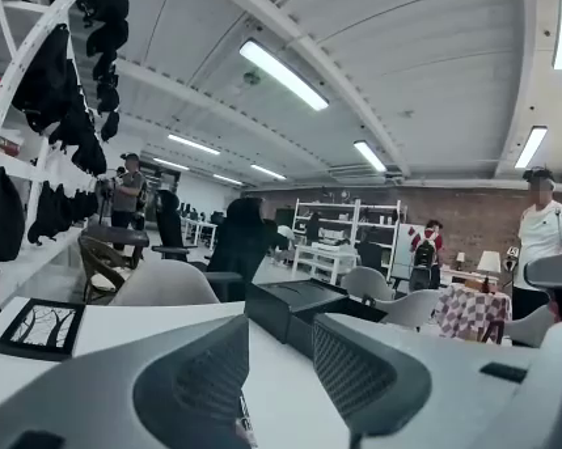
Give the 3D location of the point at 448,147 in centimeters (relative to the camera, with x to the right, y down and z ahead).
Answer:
(290.1, -131.8, 266.9)

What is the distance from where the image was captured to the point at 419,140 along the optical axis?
2.801m

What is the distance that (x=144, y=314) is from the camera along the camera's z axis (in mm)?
325

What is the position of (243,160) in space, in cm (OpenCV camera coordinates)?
(-96.0, -162.6, 478.8)

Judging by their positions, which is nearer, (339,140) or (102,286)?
(102,286)

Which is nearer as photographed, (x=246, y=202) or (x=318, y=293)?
(x=318, y=293)

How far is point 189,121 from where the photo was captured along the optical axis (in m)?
3.461

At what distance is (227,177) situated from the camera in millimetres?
4824

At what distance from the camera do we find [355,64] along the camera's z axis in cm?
169.5

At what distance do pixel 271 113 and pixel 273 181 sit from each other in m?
2.404

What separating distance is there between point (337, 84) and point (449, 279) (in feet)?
12.761

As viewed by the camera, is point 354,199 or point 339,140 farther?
point 354,199

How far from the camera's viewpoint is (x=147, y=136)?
157.06 inches

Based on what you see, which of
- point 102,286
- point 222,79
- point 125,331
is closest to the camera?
point 125,331

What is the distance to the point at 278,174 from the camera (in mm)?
5078

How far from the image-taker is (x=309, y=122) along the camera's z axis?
122.44 inches

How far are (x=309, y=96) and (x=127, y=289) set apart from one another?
230.8 centimetres

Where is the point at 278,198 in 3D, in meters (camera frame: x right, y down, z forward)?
(-0.075, -0.762, 5.670)

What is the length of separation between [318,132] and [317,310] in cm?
359.2

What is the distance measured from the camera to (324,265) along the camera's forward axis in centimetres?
280.3

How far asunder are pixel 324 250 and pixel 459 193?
3473 mm

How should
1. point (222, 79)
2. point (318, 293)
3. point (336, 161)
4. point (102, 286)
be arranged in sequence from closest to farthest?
point (318, 293) → point (102, 286) → point (222, 79) → point (336, 161)

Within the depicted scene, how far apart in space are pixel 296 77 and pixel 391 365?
2.225m
